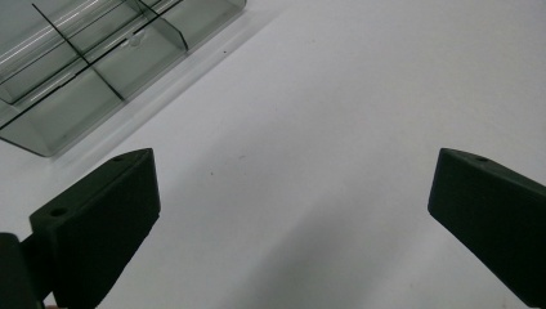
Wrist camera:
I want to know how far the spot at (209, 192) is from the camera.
6.7 inches.
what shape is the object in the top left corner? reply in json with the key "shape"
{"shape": "rectangular"}
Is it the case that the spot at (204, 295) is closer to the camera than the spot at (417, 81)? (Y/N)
Y.
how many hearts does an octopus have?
an octopus has three hearts.
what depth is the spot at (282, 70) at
8.0 inches.
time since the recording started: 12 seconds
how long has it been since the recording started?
it's been 12 seconds since the recording started.
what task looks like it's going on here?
it's not clear what the task is, since the gripper is open and not holding anything.
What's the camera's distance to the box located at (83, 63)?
8.4 inches.
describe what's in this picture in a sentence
two dark gripper fingers are spread apart over a plain white surface, with part of a clear divided plastic container at the top left.
